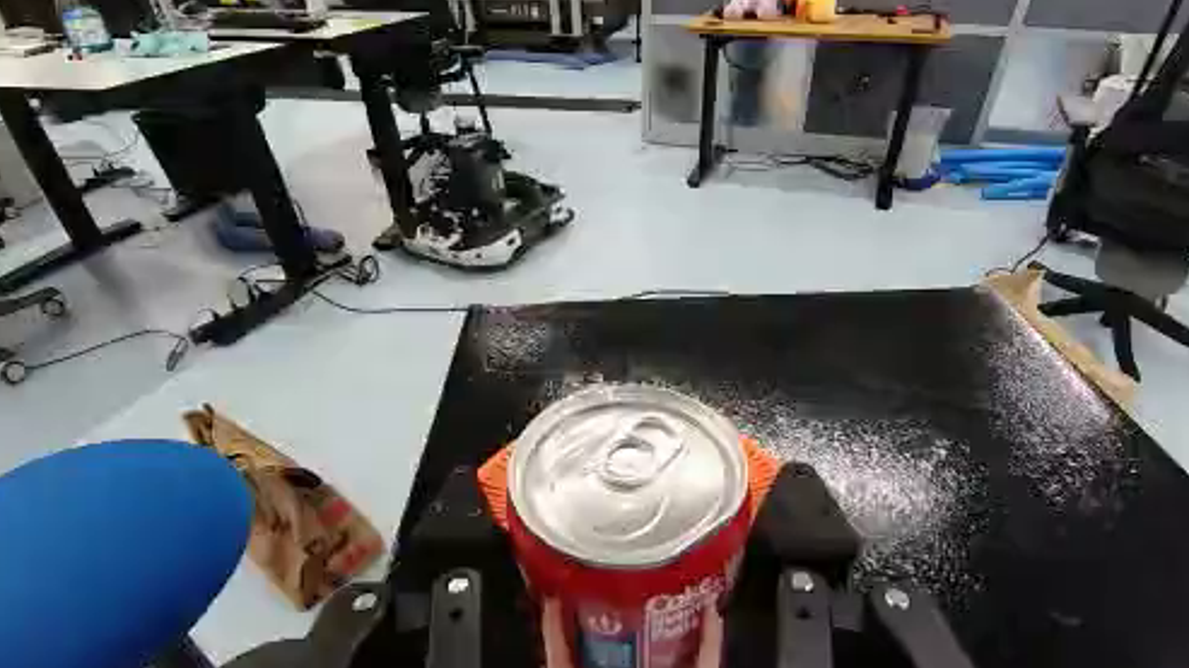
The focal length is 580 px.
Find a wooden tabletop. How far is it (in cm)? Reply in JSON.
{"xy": [828, 32], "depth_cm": 227.0}
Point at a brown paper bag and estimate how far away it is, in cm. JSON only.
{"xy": [293, 507], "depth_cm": 98.3}
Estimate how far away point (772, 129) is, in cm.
304.0
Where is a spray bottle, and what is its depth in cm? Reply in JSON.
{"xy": [78, 13], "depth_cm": 149.9}
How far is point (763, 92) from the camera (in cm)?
294.9
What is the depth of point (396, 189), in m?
2.283
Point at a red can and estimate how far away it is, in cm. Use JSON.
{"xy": [649, 623], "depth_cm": 13.1}
